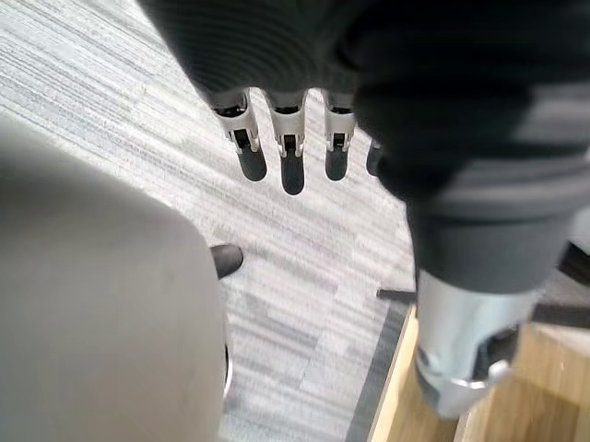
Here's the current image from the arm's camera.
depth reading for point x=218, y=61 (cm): 7
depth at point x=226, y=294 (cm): 54
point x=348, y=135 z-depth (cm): 15
